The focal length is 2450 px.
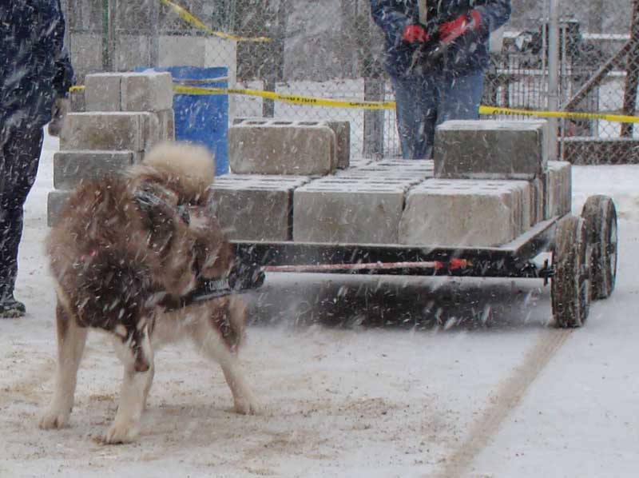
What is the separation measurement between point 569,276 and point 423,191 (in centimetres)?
90

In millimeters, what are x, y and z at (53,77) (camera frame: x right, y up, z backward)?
(-1486, 898, -13648)

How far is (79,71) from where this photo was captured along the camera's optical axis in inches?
1199

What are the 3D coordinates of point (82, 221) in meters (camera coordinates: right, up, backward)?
(-0.84, 0.06, -8.68)

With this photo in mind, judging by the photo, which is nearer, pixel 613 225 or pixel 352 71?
pixel 613 225

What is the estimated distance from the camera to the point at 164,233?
29.2 ft

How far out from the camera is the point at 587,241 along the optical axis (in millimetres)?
13469

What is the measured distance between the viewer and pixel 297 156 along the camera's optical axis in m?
14.0

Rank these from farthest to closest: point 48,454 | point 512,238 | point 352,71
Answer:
point 352,71
point 512,238
point 48,454

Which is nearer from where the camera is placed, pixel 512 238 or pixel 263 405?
pixel 263 405

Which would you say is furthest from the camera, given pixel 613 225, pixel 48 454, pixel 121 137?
pixel 121 137

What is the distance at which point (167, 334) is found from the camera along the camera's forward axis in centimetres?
953

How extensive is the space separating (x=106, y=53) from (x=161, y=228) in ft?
60.3

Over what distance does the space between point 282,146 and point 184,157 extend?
4.73 metres

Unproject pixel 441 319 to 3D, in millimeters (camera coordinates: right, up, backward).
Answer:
(686, -452, -13789)

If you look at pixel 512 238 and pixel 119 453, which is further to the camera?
pixel 512 238

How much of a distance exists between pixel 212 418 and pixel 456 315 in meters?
4.55

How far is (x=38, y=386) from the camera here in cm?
1066

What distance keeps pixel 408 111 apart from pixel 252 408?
7933 millimetres

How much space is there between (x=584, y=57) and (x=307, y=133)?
17.2 m

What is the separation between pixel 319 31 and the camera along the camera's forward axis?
3325 cm

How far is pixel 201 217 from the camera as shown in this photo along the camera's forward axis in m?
9.41

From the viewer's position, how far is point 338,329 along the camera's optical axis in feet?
43.5
